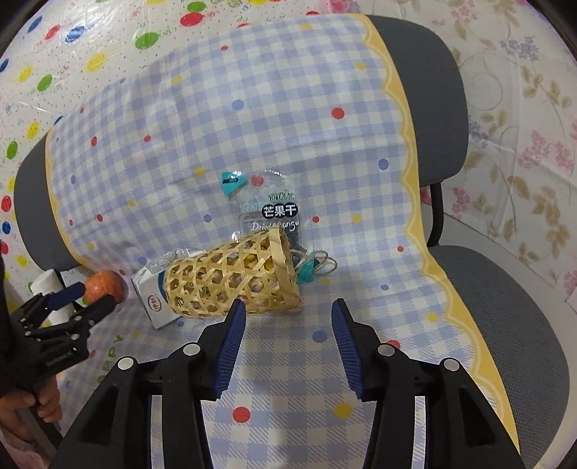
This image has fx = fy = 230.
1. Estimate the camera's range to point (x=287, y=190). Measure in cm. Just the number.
27.3
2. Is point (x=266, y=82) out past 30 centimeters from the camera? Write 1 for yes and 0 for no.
0
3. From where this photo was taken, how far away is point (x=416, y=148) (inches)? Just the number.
9.9
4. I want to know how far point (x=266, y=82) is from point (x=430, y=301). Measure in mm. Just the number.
314
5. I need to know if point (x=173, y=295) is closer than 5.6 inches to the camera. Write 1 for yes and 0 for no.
0
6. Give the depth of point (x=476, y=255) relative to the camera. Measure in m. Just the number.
0.244
